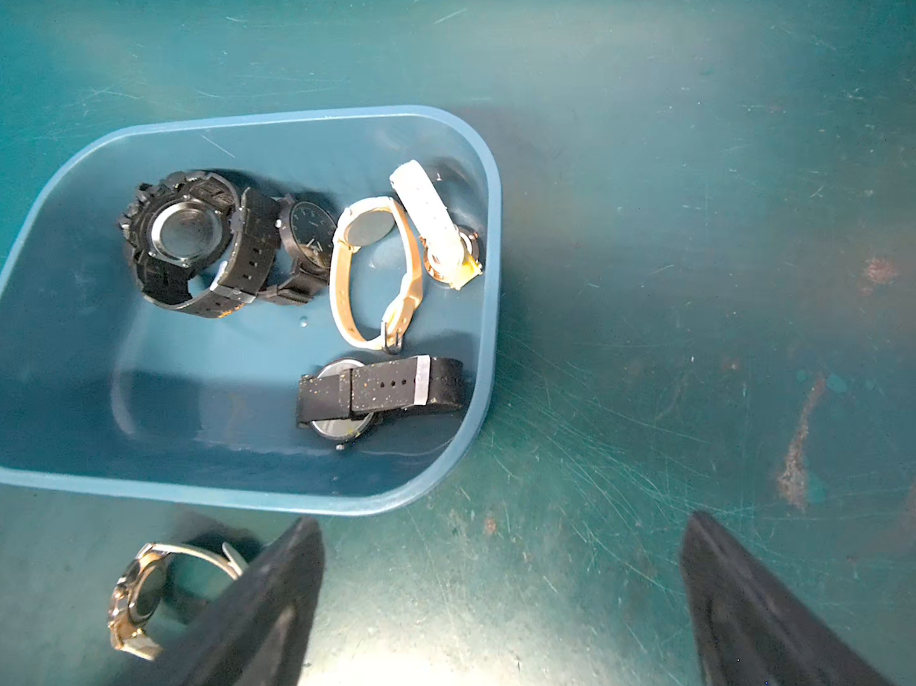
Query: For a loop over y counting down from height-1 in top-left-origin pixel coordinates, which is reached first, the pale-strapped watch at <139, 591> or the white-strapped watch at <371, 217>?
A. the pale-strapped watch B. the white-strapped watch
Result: A. the pale-strapped watch
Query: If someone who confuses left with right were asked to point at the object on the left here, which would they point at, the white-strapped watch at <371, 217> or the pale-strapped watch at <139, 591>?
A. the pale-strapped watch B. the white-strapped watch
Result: B. the white-strapped watch
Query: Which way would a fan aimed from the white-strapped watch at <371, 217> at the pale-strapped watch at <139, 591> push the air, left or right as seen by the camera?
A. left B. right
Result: A. left
